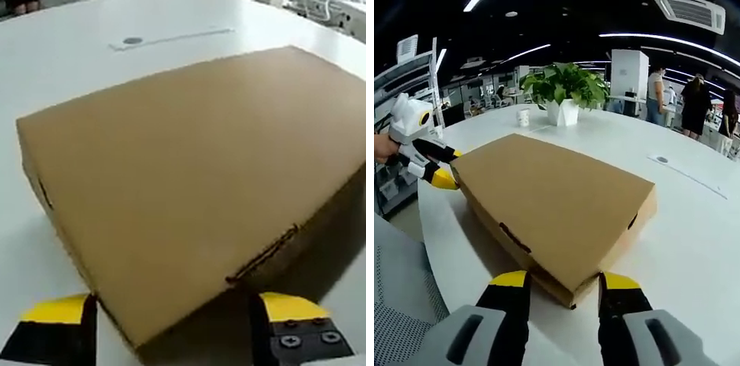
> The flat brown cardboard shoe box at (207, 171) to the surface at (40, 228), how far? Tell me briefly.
Roughly 15.7 centimetres in a straight line.
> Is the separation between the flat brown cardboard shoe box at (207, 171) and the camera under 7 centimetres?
No
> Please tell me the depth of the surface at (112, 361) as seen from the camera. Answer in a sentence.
It's about 15.4 centimetres away.
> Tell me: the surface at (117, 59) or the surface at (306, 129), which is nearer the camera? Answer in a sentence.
The closer one is the surface at (306, 129).
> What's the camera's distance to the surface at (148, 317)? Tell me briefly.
Looks like 9.6 centimetres.
